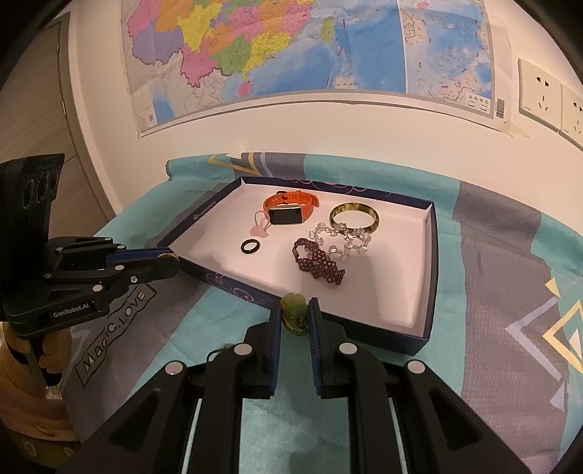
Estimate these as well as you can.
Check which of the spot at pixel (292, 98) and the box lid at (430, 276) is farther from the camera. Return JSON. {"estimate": "spot at pixel (292, 98)"}
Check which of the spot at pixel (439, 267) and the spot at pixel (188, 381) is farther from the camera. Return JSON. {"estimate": "spot at pixel (439, 267)"}
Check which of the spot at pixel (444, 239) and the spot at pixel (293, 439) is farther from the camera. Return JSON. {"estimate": "spot at pixel (444, 239)"}
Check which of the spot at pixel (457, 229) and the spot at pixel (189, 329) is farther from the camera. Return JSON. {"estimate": "spot at pixel (457, 229)"}
